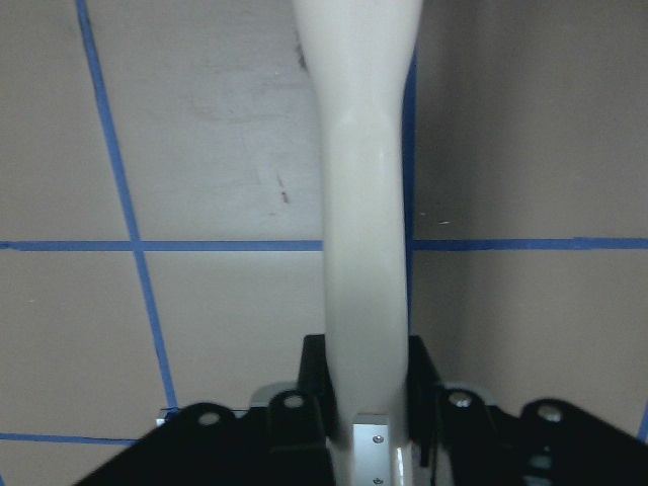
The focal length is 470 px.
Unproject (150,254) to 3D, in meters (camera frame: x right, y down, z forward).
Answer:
(-0.162, 0.012, 0.422)

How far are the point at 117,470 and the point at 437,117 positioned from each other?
12.88 inches

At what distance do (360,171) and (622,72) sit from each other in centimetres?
30.2

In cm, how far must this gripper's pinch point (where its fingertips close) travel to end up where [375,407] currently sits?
2.6

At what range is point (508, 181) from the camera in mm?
376

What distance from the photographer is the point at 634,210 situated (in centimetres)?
37.9

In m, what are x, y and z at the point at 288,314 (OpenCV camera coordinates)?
(-0.041, 0.068, 0.440)

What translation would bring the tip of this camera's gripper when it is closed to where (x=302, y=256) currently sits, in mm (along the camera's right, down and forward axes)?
(-38, -25, 255)

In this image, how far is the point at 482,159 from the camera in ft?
1.214

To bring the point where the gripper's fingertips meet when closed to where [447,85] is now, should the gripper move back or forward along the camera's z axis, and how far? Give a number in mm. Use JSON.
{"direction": "forward", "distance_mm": 190}

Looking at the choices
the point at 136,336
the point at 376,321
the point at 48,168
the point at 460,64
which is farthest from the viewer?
the point at 136,336

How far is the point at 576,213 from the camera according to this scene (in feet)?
1.258

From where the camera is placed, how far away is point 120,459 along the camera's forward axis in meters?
0.091

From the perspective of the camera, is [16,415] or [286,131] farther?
[16,415]

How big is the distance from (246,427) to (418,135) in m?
0.299

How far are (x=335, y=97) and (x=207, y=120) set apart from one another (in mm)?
258

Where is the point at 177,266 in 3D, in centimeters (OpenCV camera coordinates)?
(-13.9, 2.3, 42.5)

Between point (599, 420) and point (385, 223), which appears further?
point (385, 223)

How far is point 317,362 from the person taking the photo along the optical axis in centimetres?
13.2

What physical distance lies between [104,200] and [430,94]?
282 mm

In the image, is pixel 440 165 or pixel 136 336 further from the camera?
pixel 136 336

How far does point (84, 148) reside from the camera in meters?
0.385

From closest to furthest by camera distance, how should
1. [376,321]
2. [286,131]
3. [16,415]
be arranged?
[376,321] → [286,131] → [16,415]

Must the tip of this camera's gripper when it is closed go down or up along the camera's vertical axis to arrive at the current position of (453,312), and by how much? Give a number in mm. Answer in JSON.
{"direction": "down", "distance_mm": 25}

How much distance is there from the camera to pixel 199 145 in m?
0.379

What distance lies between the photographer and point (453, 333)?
0.437 meters

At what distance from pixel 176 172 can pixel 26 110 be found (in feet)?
0.411
